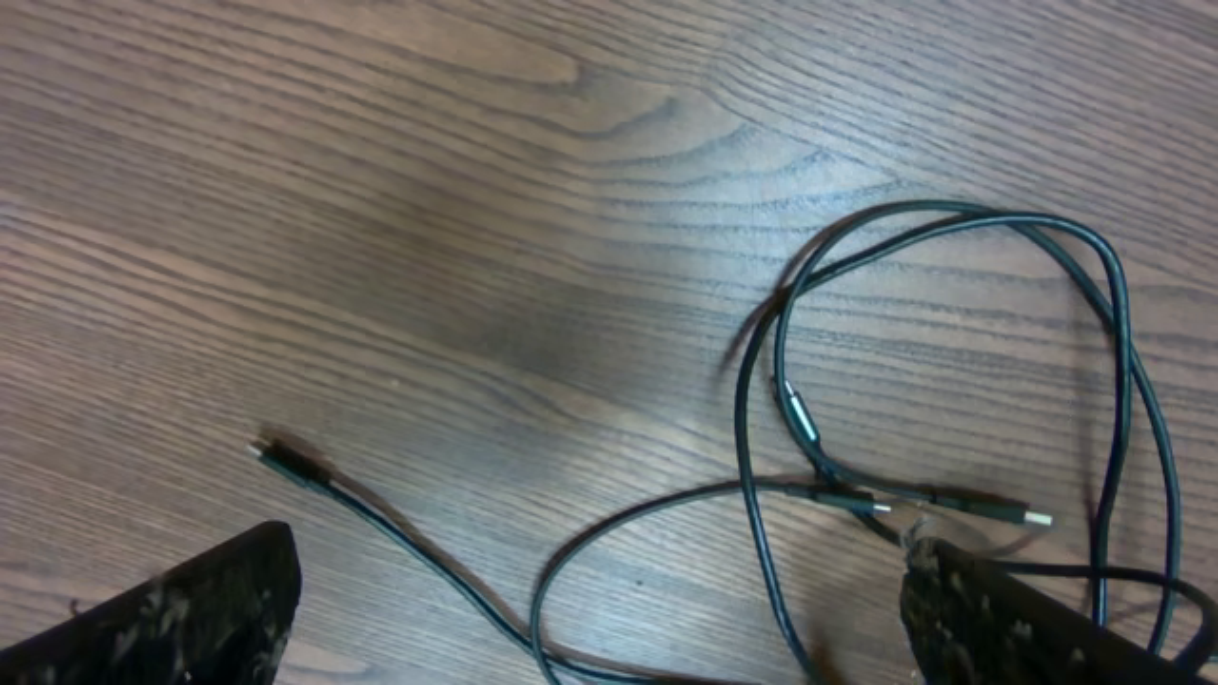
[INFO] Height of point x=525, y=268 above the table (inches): 0.0
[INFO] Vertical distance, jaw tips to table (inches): 6.5
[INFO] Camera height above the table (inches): 9.9
